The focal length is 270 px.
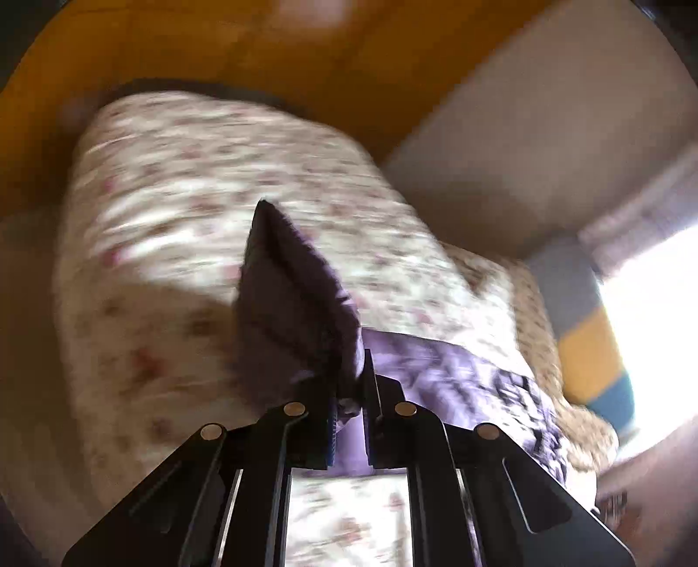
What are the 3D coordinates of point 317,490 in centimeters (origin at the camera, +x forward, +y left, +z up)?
(16.3, 2.2, -15.4)

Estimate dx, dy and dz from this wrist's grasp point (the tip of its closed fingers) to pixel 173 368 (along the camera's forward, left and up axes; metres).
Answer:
(0.027, 0.124, -0.022)

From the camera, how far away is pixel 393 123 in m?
1.193

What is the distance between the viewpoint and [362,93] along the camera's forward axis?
2.986 ft

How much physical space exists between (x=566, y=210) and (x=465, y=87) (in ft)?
2.902

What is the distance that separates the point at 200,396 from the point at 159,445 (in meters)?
0.051

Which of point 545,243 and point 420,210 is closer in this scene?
point 545,243

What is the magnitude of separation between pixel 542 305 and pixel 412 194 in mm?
987

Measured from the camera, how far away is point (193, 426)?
144mm

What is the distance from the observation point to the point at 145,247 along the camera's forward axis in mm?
189

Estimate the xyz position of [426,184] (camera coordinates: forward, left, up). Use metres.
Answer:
(1.438, -0.473, 0.621)

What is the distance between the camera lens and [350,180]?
0.478 metres

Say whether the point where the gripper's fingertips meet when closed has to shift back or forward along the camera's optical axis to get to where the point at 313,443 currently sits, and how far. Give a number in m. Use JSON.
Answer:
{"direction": "back", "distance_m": 0.066}

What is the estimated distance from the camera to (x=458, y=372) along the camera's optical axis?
300 mm

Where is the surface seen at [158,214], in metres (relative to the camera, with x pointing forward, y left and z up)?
(0.212, 0.187, 0.075)

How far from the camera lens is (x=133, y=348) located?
0.146m

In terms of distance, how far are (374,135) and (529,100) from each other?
927mm

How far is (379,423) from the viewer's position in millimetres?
69

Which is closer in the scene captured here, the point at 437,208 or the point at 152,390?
the point at 152,390

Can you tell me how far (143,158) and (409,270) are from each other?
0.424 m

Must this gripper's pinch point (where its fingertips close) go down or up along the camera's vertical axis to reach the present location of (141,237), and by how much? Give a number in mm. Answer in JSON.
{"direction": "up", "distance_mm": 83}

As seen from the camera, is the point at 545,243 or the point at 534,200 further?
the point at 534,200

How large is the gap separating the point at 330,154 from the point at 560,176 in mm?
1250

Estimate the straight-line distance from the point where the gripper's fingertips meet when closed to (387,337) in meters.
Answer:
0.158

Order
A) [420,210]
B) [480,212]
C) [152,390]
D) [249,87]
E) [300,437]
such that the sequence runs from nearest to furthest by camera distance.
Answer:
[300,437] < [152,390] < [249,87] < [480,212] < [420,210]

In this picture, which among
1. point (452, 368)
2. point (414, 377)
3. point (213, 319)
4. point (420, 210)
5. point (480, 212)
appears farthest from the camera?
point (420, 210)

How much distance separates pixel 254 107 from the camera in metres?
0.431
